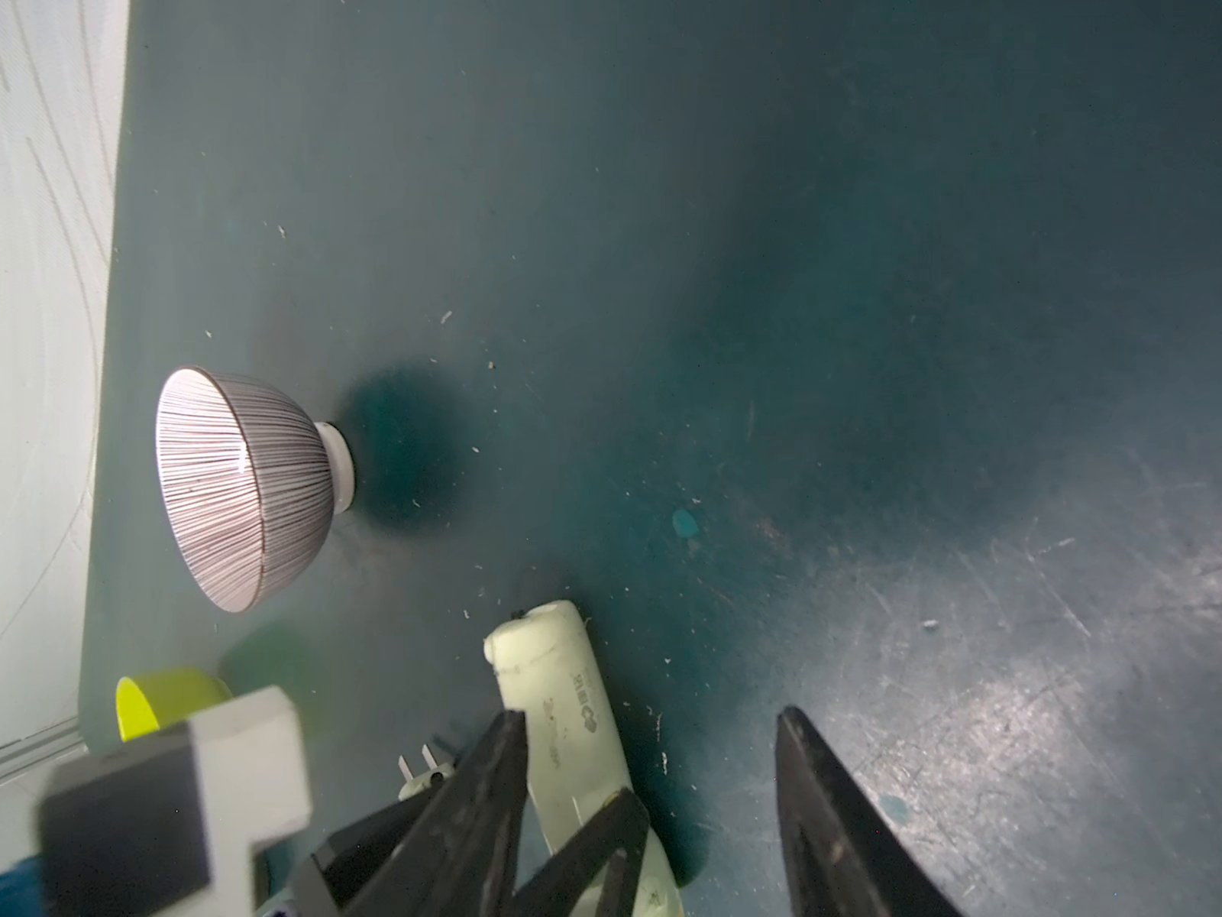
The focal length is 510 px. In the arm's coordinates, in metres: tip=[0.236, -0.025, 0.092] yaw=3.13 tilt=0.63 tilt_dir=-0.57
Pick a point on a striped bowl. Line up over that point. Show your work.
Striped bowl: pixel (253, 466)
Spot straight below the gripper: (781, 583)
Error right in the image ≈ -0.211 m
Error up in the image ≈ 0.023 m
Image right, in the arm's axes = (cos(yaw), sin(yaw)) = (cos(3.13), sin(3.13)) = (-1.000, 0.012)
Image up, in the arm's axes = (-sin(yaw), cos(yaw)) = (-0.012, -1.000)
Move = error right × image right + error up × image up = -0.211 × (-1.000, 0.012) + 0.023 × (-0.012, -1.000) = (0.211, -0.026) m
Target = tip + move = (0.236, -0.025) + (0.211, -0.026) = (0.447, -0.051) m
Length of the move = √(0.211² + (-0.026)²) = 0.213 m
Lined up already (within 0.02 m)? 0.213 ≥ 0.02, so no
